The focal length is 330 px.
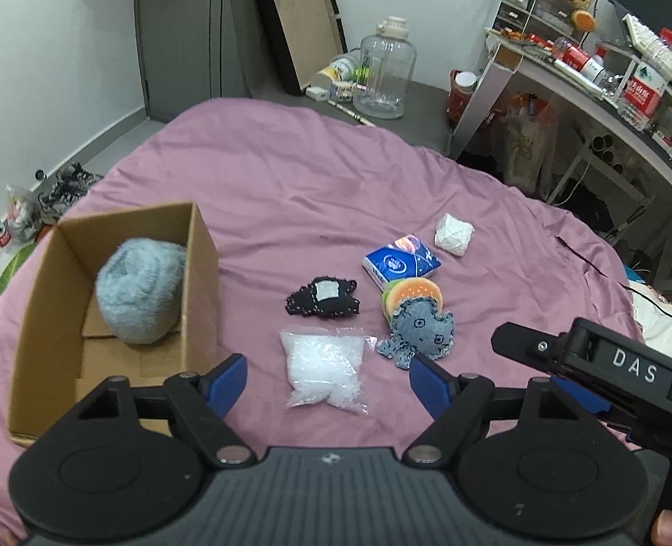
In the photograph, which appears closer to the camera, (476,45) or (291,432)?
(291,432)

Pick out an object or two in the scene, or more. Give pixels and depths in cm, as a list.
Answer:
- burger plush (414, 293): 30.0 cm
- blue tissue pack (400, 262): 34.1 cm
- black stitched cushion (323, 296): 30.2 cm
- bed (288, 176): 42.6 cm
- cardboard box (201, 269): 24.3 cm

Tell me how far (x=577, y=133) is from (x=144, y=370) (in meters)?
1.049

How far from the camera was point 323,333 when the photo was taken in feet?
0.932

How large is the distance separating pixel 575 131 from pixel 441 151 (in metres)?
0.493

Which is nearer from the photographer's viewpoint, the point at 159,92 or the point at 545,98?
the point at 545,98

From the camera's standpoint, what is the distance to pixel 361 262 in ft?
1.176

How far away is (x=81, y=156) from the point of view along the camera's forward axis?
1.046m

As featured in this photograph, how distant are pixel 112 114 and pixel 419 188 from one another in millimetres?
1479

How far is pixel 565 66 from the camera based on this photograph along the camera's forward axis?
0.370m

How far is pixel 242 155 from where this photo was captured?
0.438 m

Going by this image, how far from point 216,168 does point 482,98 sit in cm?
48.2

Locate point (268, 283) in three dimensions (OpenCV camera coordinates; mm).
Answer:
(-69, 11, 328)

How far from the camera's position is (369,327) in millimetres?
307

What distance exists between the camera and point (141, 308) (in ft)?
0.728

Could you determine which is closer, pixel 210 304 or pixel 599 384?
pixel 599 384

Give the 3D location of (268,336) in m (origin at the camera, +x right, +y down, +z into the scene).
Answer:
(-0.062, 0.058, 0.292)

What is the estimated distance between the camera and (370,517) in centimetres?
4.3
